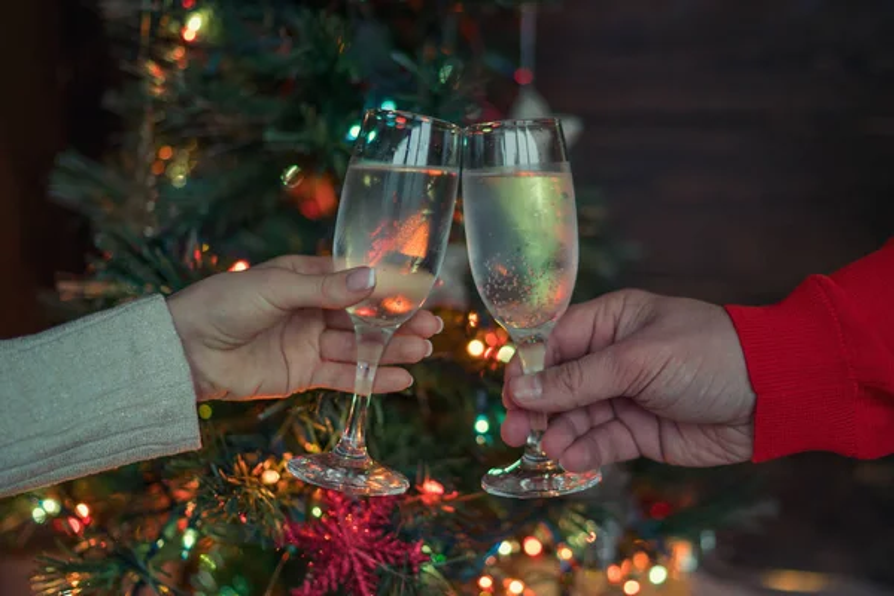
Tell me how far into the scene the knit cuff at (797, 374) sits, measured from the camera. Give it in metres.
It's 0.781m away.
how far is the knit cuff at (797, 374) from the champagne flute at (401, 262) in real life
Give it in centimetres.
23.3cm or so.
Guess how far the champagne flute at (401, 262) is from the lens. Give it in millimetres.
I'd say 715mm.
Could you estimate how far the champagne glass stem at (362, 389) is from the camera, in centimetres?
I'd say 74.2cm.
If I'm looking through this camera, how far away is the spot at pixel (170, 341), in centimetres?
71.9cm from the camera.
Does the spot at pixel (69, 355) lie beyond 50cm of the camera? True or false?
true
